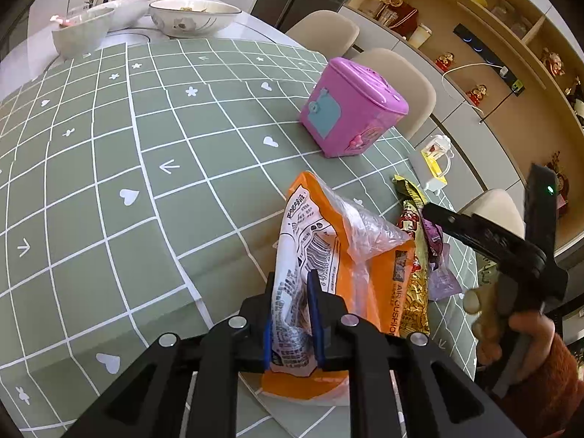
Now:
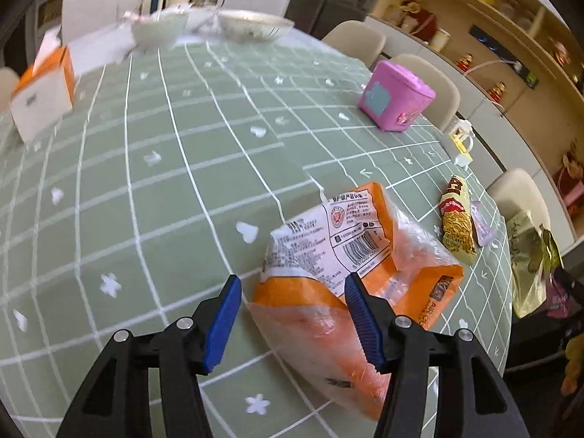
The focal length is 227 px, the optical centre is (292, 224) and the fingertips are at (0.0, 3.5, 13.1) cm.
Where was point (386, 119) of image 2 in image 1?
[333, 143]
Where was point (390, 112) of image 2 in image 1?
[339, 133]
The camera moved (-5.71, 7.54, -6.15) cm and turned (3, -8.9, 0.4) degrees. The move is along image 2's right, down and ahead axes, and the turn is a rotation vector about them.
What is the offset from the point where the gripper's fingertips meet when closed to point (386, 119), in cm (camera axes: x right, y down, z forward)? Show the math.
Same point in image 1: (333, 143)
Lens distortion: too large to triangulate
Depth ≈ 27.4 cm
Right of the camera ≈ 13.2 cm
Down from the camera ≈ -14.8 cm
Offset = (right, down, depth) - fingertips = (13.2, -14.8, 27.4) - (0.0, 3.5, 13.1) = (13.2, -18.3, 14.3) cm
Would closing now pinch that exact spot? no
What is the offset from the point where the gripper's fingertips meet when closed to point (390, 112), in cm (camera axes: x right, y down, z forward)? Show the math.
Same point in image 1: (339, 133)
Lens distortion: too large to triangulate
Depth ≈ 26.3 cm
Right of the camera ≈ 13.5 cm
Down from the camera ≈ -15.5 cm
Offset = (right, down, depth) - fingertips = (13.5, -15.5, 26.3) - (0.0, 3.5, 13.1) = (13.5, -19.0, 13.2) cm
Would closing now pinch that exact spot? no
